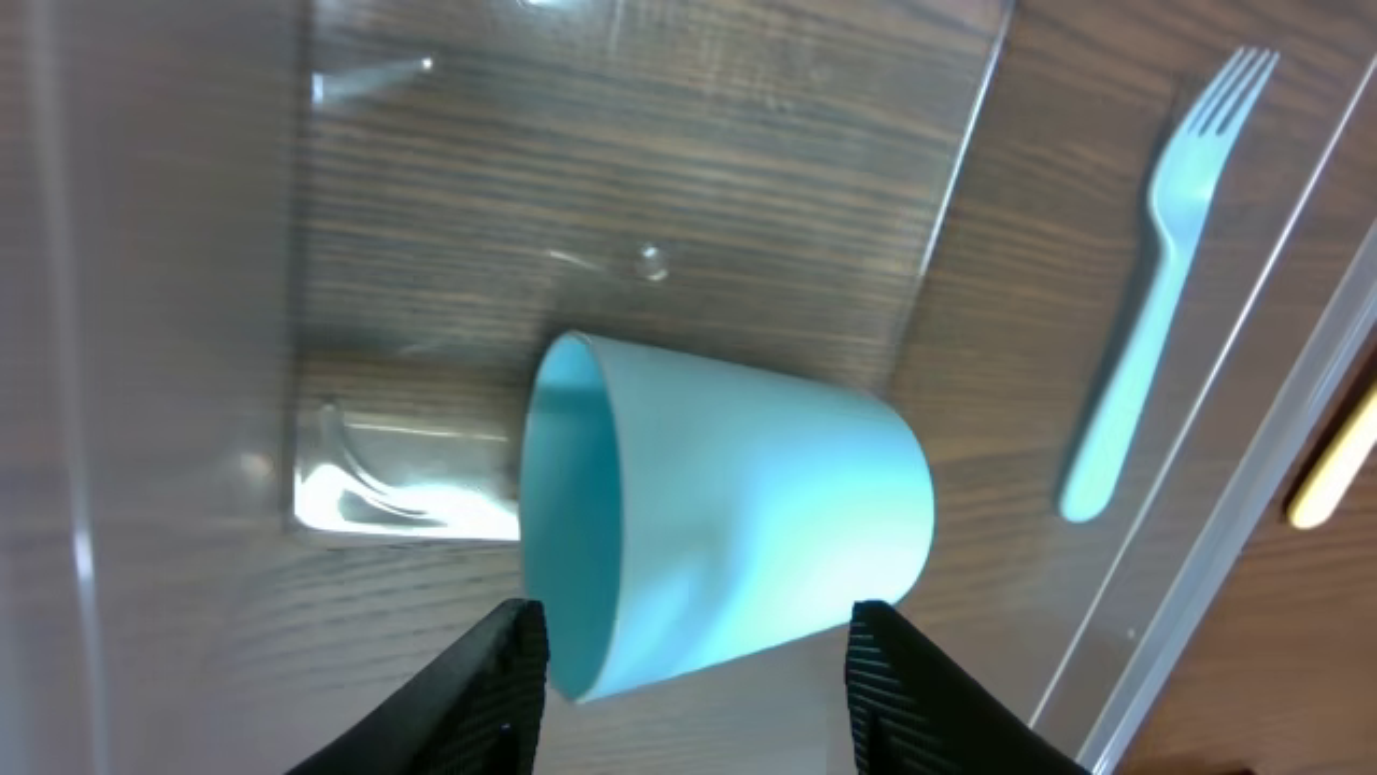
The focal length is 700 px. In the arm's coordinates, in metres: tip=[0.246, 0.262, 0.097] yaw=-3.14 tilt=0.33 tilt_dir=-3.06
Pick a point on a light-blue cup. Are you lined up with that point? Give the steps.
Light-blue cup: pixel (732, 517)
Going straight down, the gripper lands at: (568, 390)
Gap right in the image ≈ 0.022 m
Gap up in the image ≈ -0.006 m
Image right, in the arm's axes = (cos(yaw), sin(yaw)) = (cos(-3.14), sin(-3.14)) = (-1.000, -0.002)
Image up, in the arm's axes = (-sin(yaw), cos(yaw)) = (0.002, -1.000)
Move = gap right × image right + gap up × image up = 0.022 × (-1.000, -0.002) + (-0.006) × (0.002, -1.000) = (-0.022, 0.006) m
Goal = tip + move = (0.246, 0.262) + (-0.022, 0.006) = (0.224, 0.268) m
Distance to move = √((-0.022)² + 0.006²) = 0.023 m
Lined up (within 0.02 m)? 0.023 ≥ 0.02, so no
